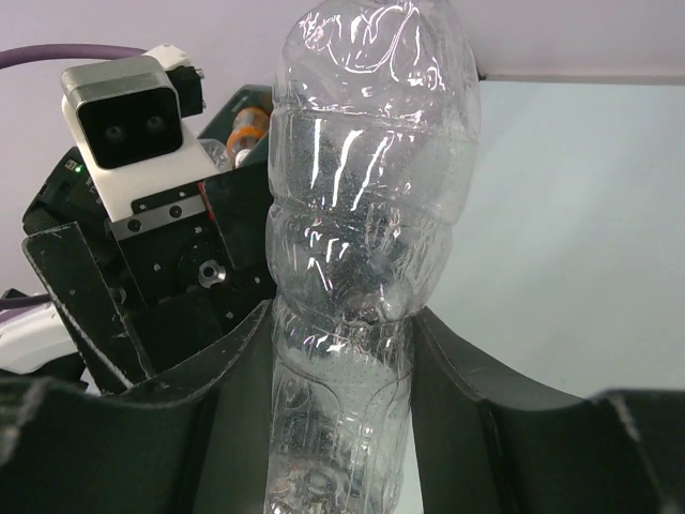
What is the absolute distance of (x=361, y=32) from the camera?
0.429 ft

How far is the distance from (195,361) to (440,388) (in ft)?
0.174

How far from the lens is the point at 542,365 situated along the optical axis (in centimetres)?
49.6

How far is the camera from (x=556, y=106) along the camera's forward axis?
2.353 ft

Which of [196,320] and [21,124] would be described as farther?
[21,124]

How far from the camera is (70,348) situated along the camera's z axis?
38.7 centimetres

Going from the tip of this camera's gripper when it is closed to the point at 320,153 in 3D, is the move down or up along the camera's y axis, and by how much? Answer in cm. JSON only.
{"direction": "up", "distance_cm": 5.0}

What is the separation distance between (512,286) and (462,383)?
1.790 feet

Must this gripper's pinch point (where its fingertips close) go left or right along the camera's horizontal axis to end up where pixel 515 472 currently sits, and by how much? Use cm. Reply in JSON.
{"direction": "right", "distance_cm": 2.4}

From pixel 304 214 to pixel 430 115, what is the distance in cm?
5.1

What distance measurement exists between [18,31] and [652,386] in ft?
2.554

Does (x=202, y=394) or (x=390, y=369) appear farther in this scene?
(x=390, y=369)

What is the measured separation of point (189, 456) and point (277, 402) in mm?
71

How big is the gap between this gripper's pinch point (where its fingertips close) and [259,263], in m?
0.101

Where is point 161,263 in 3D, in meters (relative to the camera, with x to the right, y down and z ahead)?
(-0.097, 0.002, 0.217)

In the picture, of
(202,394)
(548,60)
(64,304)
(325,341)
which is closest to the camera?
(202,394)

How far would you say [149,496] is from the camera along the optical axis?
2.22 inches

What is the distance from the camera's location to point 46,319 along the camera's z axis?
0.373m

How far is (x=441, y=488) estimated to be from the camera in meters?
0.088

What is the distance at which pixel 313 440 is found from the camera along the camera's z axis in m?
0.130

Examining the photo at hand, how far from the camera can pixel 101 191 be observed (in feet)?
0.661

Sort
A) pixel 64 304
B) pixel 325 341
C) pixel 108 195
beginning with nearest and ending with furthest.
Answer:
pixel 325 341, pixel 64 304, pixel 108 195

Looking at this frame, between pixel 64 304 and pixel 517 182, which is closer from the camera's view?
pixel 64 304

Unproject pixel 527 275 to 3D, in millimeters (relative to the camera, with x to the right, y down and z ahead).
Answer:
(248, 22, 575)

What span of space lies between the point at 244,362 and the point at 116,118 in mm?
152

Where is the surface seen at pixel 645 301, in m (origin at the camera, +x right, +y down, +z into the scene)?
(0.334, 0.047, 0.464)

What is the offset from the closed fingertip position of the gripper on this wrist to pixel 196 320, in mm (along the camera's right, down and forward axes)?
(-79, 15, 71)
